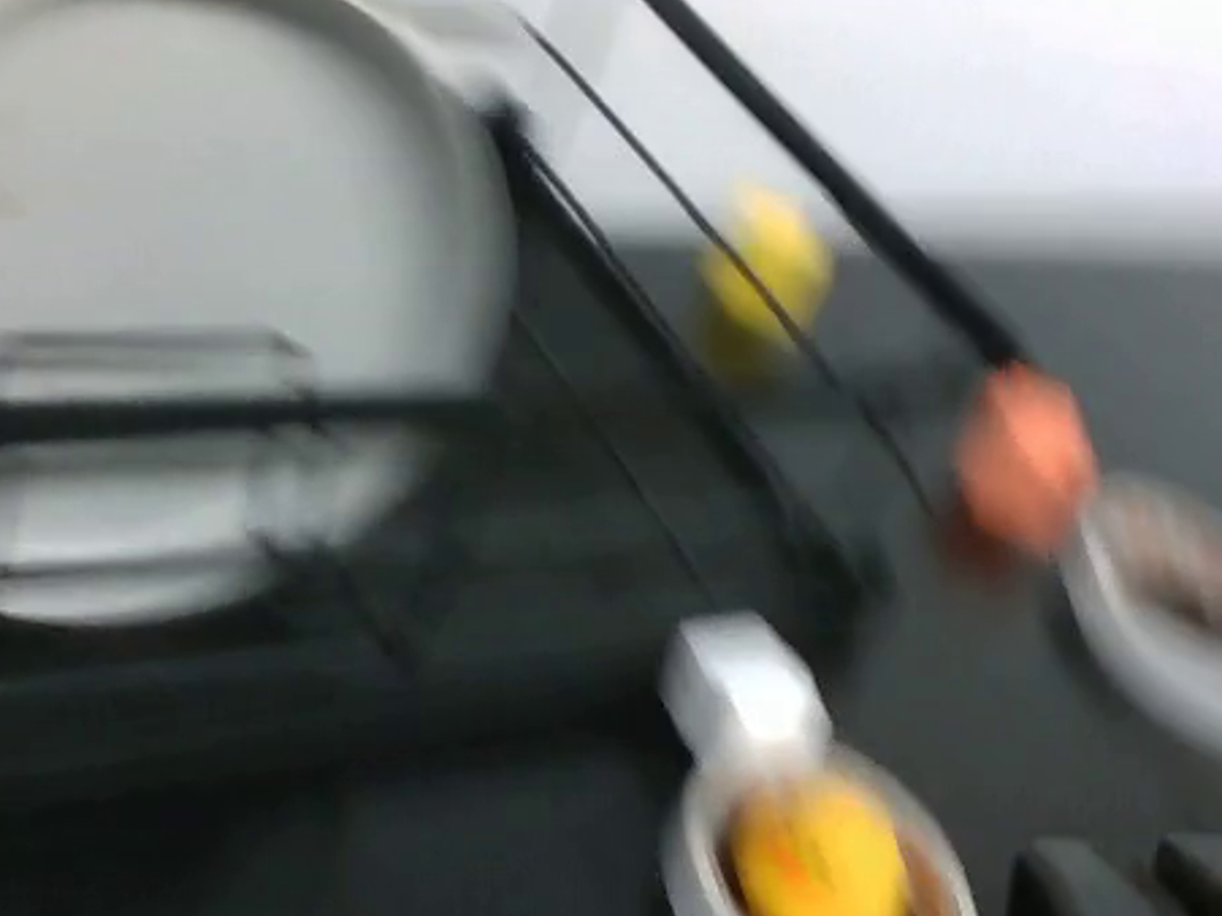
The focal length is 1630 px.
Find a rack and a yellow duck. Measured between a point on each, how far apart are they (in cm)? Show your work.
Rack: at (600, 500), depth ≈ 63.5 cm
Yellow duck: at (816, 852), depth ≈ 49.9 cm
Difference in the image plane ≈ 12.5 cm
Depth difference = 63.5 - 49.9 = 13.6 cm
Total distance = √(difference in the image plane² + depth difference²) = √(12.5² + 13.6²) = 18.5 cm
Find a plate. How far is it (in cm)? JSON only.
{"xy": [117, 158], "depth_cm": 42.0}
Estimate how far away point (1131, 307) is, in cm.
95.0
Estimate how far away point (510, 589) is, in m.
0.573
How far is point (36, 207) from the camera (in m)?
0.417
